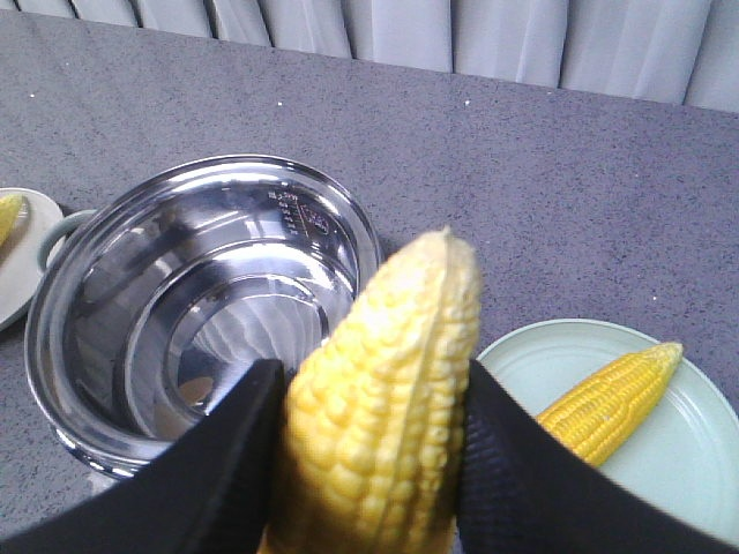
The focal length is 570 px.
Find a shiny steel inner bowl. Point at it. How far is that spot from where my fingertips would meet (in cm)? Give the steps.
Where the fingertips would meet: at (368, 400), depth ~ 12.0 cm
Shiny steel inner bowl: at (173, 301), depth ~ 48.4 cm
Ahead = object depth - fingertip depth = 48.4 - 12.0 = 36.4 cm
Right of the fingertips ~ -16.4 cm
Down from the fingertips ~ 0.7 cm
Straight-line distance = sqrt(ahead**2 + right**2 + down**2) = sqrt(36.4**2 + (-16.4)**2 + 0.7**2) = 39.9 cm
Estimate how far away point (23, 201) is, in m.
0.61
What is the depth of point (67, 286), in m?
0.41
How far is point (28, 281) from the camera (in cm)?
55.3
